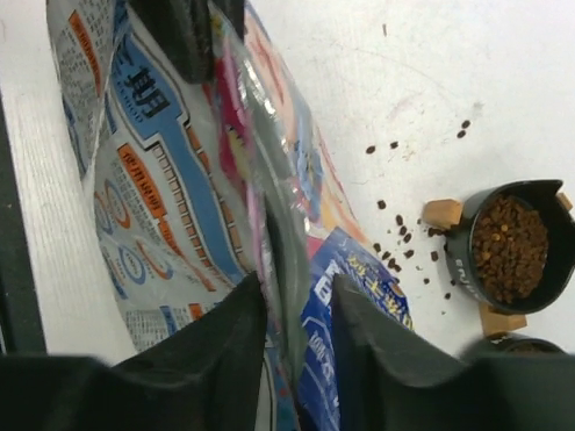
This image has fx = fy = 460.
<question>how much behind point (x=165, y=128) is point (x=169, y=299)
Use m. Leave out the unit.</question>
<answer>0.059</answer>
<question>What is the depth value of point (x=152, y=160), in m? Leave out the unit.</question>
<answer>0.180</answer>
<question>Is point (x=411, y=19) out past 0.25 m from the camera? Reply YES or NO.</question>
<answer>YES</answer>
<question>Which of point (x=26, y=287) and point (x=169, y=359) is at the front, depth-wise?</question>
<answer>point (x=169, y=359)</answer>
<question>distance camera point (x=539, y=198)
Use m. Leave out the unit.</question>
<answer>0.441</answer>
<question>I'd like to know the distance between point (x=411, y=19) and point (x=169, y=299). Use m. Leave out the unit.</question>
<answer>0.386</answer>
